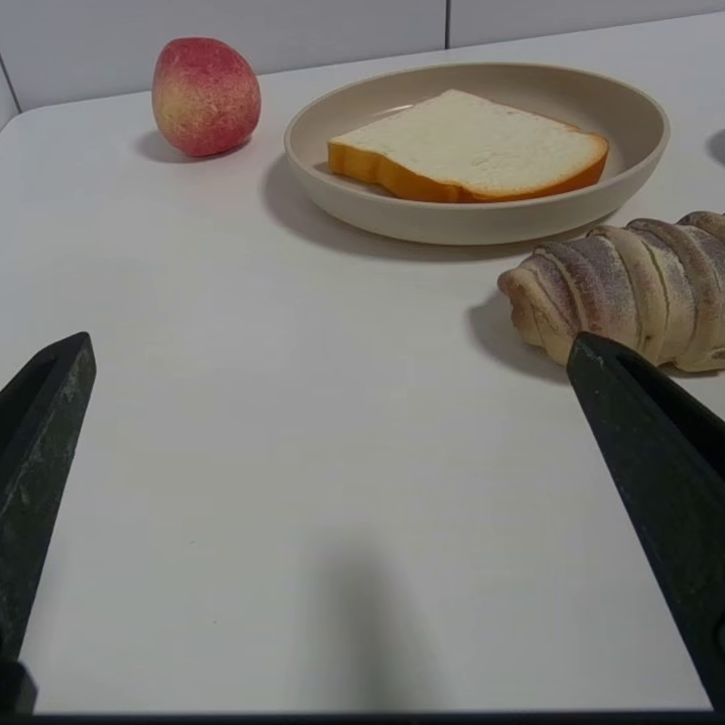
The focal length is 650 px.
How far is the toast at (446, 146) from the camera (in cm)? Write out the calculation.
Actual size ≈ 15.4 cm
Edge pixels: (327, 146), (608, 146)
Size in pixels = 608 - 327 = 281 px
Depth = focal length · actual size / size in pixels = 650 · 15.4 / 281 = 35.6 cm
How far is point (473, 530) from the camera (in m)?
0.207
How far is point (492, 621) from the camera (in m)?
0.184
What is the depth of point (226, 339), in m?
0.300
